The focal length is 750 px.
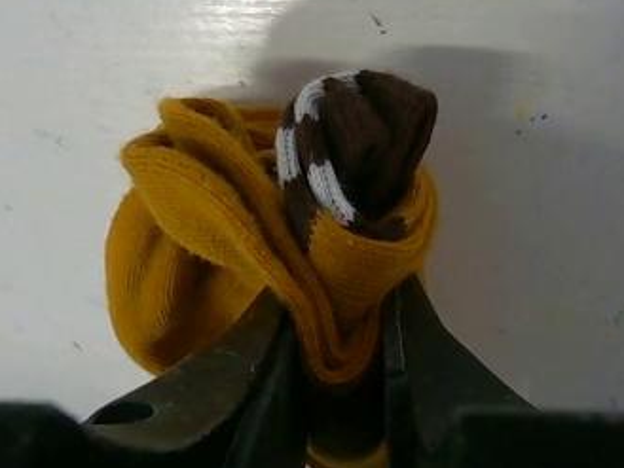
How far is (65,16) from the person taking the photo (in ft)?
0.554

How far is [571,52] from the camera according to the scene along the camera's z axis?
0.418 feet

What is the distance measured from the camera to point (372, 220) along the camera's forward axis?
12.4 centimetres

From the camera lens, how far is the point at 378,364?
130mm

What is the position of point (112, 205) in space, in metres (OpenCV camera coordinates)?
(-0.051, -0.008, 0.198)

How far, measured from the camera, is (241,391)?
0.278ft

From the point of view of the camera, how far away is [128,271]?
179 mm

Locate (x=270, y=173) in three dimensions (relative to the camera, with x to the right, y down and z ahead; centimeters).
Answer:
(-0.8, -1.2, 14.2)

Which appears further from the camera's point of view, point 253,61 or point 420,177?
point 253,61

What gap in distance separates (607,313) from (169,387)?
10.6cm

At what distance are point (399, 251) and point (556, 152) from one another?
41 mm

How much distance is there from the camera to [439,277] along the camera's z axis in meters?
0.169

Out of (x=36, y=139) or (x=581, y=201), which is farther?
(x=36, y=139)

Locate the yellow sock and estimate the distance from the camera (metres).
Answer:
[211, 237], 0.141 metres

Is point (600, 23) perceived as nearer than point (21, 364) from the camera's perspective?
Yes

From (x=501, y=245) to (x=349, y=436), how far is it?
5.2 cm

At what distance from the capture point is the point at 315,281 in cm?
12.6

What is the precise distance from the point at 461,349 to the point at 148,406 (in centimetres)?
4.0
